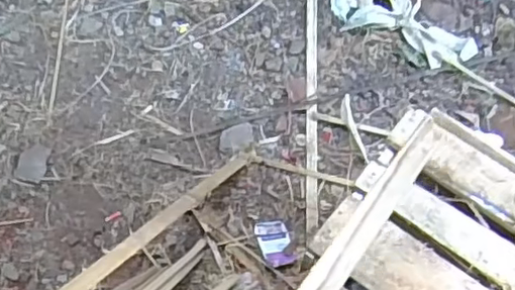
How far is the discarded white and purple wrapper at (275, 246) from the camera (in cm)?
126.1
